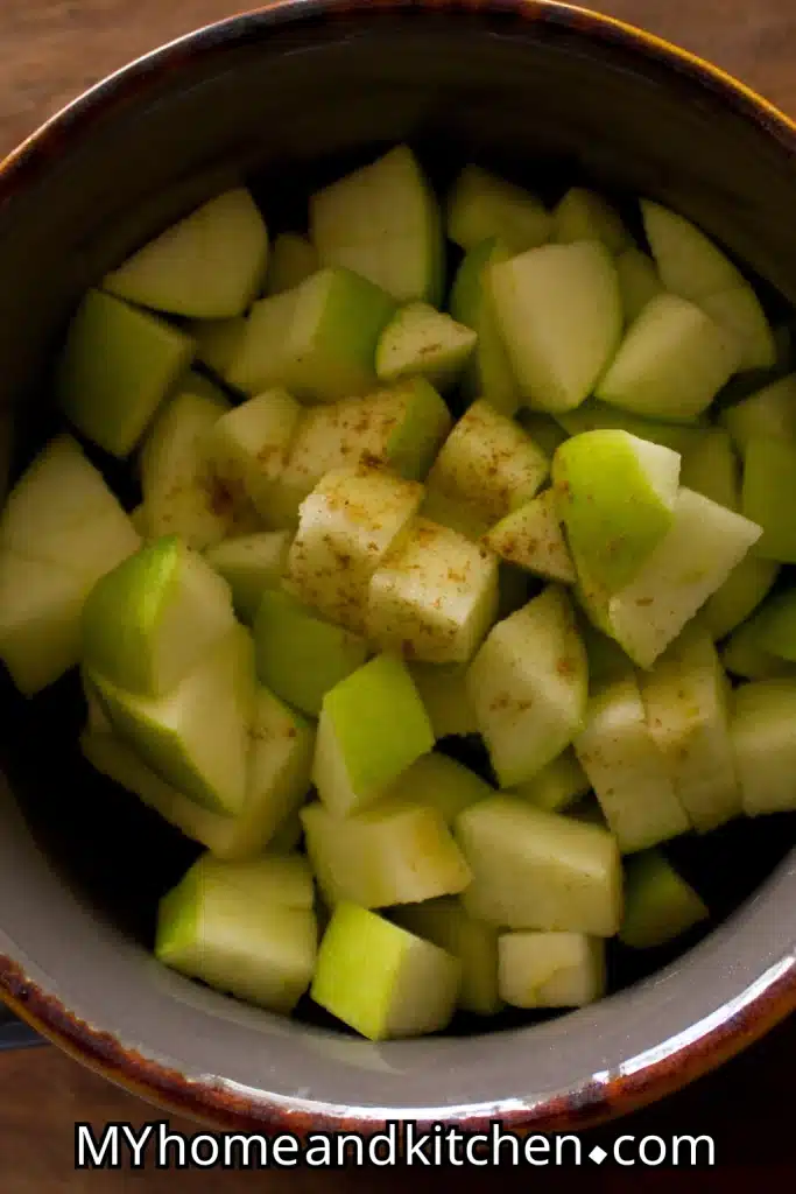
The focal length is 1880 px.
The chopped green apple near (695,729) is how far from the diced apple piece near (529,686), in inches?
1.1 inches
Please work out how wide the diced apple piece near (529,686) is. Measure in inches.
0.8 inches
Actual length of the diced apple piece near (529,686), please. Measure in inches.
1.3 inches
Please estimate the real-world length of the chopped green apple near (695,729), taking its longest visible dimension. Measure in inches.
1.3 inches
